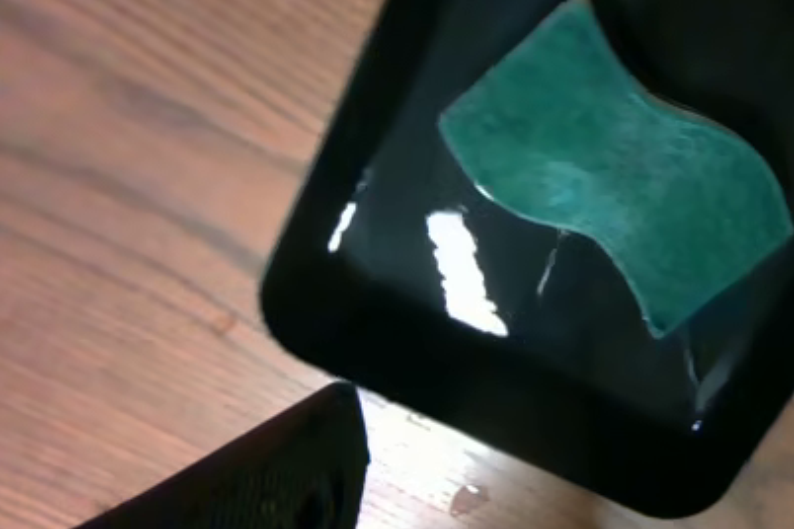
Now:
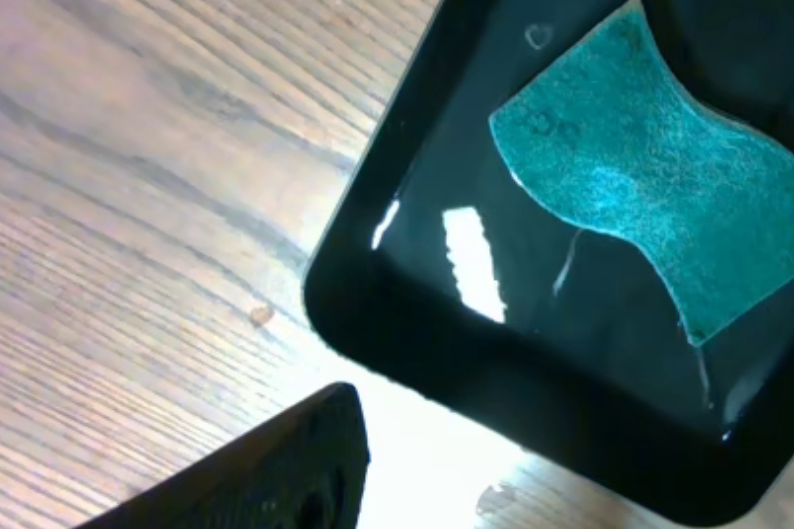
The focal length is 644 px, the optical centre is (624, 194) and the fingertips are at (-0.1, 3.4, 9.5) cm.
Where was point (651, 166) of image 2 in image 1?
[605, 160]
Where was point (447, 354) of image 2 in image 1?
[422, 358]
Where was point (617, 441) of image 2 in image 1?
[588, 436]
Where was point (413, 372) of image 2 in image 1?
[383, 376]
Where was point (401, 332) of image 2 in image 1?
[367, 336]
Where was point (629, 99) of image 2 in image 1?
[579, 93]
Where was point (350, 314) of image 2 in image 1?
[313, 320]
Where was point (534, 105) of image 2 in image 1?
[484, 103]
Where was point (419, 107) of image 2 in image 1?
[371, 108]
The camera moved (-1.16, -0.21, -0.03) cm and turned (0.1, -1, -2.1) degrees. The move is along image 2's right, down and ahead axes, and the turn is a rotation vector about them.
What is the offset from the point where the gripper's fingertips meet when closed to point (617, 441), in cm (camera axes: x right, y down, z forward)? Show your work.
In image 1: (588, 436)
Lens distortion: small
With the camera's turn undone = (588, 436) rotated by (-0.1, 1, 2.1) degrees = (590, 436)
Disparity in x = 590 − 617 = -27 px
Pixels from centre = 590 − 624 = -34 px
Depth = (focal length × move right − pixels from centre × move ahead) ÷ disparity = (644 × (-1.16) − (-34) × (-0.03)) ÷ (-27) = (-747.04 − 1.02) ÷ (-27) = -748.06 ÷ (-27) = 27.7 cm
Right of the camera = (x − centre x) × depth ÷ focal length = (617 − 624) × 27.7 ÷ 644 = -0.3 cm
Down from the camera = (y − centre y) × depth ÷ focal length = (441 − 194) × 27.7 ÷ 644 = 10.6 cm
From the fingertips = (right, down, depth) − fingertips = (-0.3, 10.6, 27.7) − (-0.1, 3.4, 9.5) = (-0.2, 7.2, 18.2) cm
Would the fingertips close on that exact spot? no
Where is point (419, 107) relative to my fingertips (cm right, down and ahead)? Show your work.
In image 1: (371, 108)
Lens distortion: small
With the camera's turn undone = (371, 108) rotated by (-0.1, 1, 2.1) degrees = (387, 101)
Disparity in x = 387 − 419 = -32 px
Pixels from centre = 387 − 624 = -237 px
Depth = (focal length × move right − pixels from centre × move ahead) ÷ disparity = (644 × (-1.16) − (-237) × (-0.03)) ÷ (-32) = (-747.04 − 7.11) ÷ (-32) = -754.15 ÷ (-32) = 23.6 cm
Right of the camera = (x − centre x) × depth ÷ focal length = (419 − 624) × 23.6 ÷ 644 = -7.5 cm
Down from the camera = (y − centre y) × depth ÷ focal length = (107 − 194) × 23.6 ÷ 644 = -3.2 cm
From the fingertips = (right, down, depth) − fingertips = (-7.5, -3.2, 23.6) − (-0.1, 3.4, 9.5) = (-7.4, -6.6, 14.1) cm
Would the fingertips close on that exact spot? no
